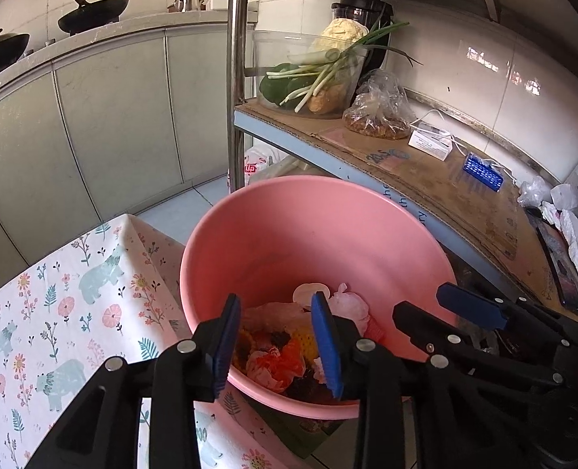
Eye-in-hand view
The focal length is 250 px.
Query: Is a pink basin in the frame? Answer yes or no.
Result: Yes.
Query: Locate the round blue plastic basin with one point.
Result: Not visible.
